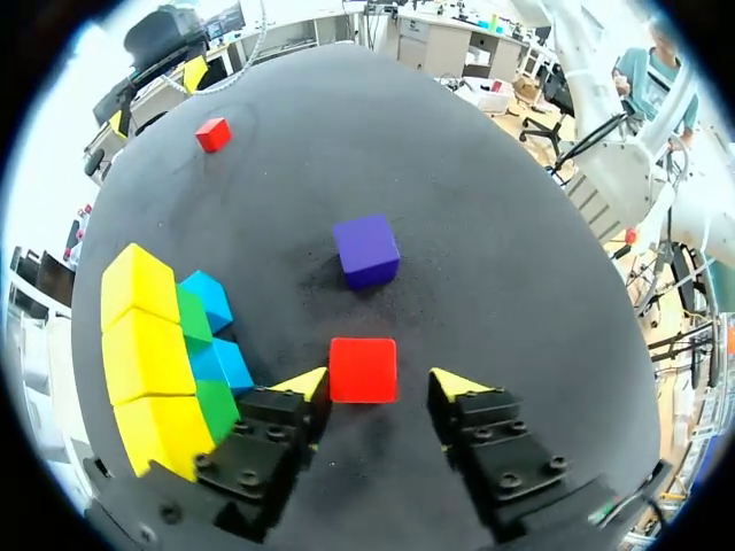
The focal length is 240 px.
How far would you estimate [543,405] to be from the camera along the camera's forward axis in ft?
0.397

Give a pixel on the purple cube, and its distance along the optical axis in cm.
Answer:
[368,251], 12.5 cm

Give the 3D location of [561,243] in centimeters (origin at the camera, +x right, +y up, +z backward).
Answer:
(16.2, 3.3, -16.9)

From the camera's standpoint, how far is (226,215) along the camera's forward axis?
0.561ft

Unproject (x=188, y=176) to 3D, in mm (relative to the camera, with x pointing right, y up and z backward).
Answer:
(-218, 120, -194)

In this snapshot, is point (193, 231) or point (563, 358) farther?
point (193, 231)

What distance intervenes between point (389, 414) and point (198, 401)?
10.0 centimetres

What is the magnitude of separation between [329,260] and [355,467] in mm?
133

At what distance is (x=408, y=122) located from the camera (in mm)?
219

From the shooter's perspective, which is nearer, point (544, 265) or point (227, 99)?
point (544, 265)

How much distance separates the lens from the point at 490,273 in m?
0.156

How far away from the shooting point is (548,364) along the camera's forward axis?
132 millimetres

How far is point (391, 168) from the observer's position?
19.0cm

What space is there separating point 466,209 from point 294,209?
0.439 feet

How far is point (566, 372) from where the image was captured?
12.9cm

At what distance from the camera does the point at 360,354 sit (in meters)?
0.106

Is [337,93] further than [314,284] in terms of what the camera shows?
Yes

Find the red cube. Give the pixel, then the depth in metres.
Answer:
(364, 367), 0.104 metres

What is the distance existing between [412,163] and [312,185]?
0.088 metres
